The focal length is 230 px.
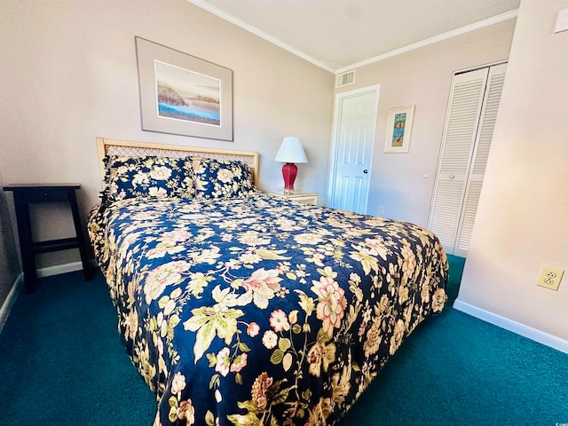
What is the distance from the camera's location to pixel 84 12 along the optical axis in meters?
1.80

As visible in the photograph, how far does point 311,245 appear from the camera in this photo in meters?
1.01

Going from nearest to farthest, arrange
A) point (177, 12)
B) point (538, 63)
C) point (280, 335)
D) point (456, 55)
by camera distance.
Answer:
1. point (280, 335)
2. point (538, 63)
3. point (177, 12)
4. point (456, 55)

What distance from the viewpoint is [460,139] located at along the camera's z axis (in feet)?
8.70

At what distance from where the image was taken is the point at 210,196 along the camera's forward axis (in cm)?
209

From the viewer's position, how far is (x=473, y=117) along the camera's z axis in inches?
101

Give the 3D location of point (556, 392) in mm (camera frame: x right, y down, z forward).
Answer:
(1295, 853, 1115)

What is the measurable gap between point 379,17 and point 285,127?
152 centimetres

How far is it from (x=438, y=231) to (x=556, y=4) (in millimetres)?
2129

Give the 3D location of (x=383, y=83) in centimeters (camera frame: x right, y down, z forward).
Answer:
(136, -176, 320)

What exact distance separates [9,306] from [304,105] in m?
3.57

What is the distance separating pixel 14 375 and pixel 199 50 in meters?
2.74

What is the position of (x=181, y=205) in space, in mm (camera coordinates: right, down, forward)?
(-732, -54, 1677)

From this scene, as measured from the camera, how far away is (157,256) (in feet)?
2.71

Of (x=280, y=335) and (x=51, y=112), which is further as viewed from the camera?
(x=51, y=112)

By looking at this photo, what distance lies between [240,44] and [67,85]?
1721 mm

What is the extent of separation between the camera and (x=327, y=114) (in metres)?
3.78

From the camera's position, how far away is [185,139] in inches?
95.7

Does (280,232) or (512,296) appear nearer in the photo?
(280,232)

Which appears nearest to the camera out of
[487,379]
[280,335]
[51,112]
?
[280,335]

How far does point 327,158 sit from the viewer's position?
3.95 m

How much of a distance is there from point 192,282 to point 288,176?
2542 mm

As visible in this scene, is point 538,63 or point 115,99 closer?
point 538,63
